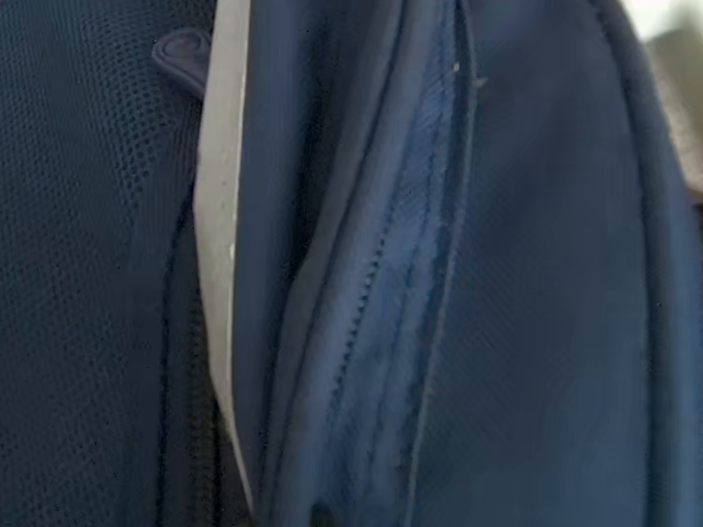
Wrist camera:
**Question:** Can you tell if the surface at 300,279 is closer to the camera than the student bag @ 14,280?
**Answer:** yes

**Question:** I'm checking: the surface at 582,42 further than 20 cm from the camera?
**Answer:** no

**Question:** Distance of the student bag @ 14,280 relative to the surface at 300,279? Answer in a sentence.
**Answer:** It comes to 9.5 cm.

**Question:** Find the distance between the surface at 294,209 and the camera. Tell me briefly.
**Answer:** 10.9 cm or so.

